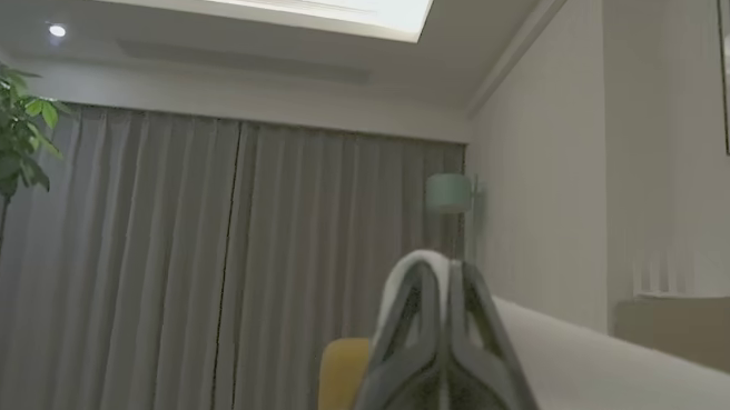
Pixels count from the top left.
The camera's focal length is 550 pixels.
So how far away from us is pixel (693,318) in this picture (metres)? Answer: 1.392m
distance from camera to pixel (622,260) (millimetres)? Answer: 1855mm
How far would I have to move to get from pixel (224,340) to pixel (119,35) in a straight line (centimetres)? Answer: 195.7cm
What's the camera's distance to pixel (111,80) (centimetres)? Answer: 381.8cm
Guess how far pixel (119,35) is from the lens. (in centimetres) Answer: 348.4cm
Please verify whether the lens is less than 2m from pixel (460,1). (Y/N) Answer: N
